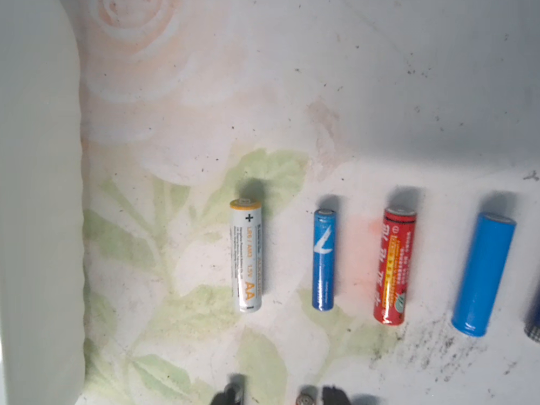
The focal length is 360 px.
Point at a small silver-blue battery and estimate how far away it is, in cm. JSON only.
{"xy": [324, 225], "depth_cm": 15.8}
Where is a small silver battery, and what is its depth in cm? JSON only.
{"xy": [245, 209], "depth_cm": 15.9}
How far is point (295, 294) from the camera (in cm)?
17.8
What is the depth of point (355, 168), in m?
0.160
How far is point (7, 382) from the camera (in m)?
0.129
